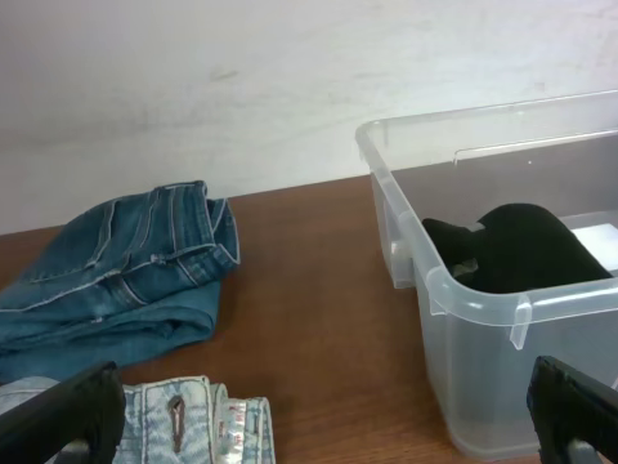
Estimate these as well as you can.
Question: How far are you from the blue garment located at (x=112, y=300)? Measure from the fingertips. In m, please. No need to be exact.
Answer: 0.30 meters

Question: Forward distance along the approach axis, fingertips to the black garment located at (x=527, y=253)? In m, please. No need to be exact.
Answer: 0.20 meters

Question: In this wrist-cam shot, is the black garment located at (x=527, y=253) right of the fingers?
Answer: yes

